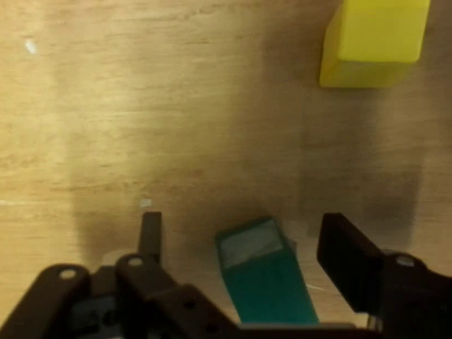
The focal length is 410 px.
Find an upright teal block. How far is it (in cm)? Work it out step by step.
Position in the image: (269, 282)
Opposite edges: (228, 292), (299, 267)
Span in pixels = √((299 − 228)² + (292 − 267)²) = 75 px
Physical span ≈ 2.7 cm
Depth = focal length × physical span / span in pixels = 410 × 2.7 / 75 = 14.8 cm
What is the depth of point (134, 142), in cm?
16.7
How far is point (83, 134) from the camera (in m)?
0.167
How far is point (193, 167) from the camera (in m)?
0.170
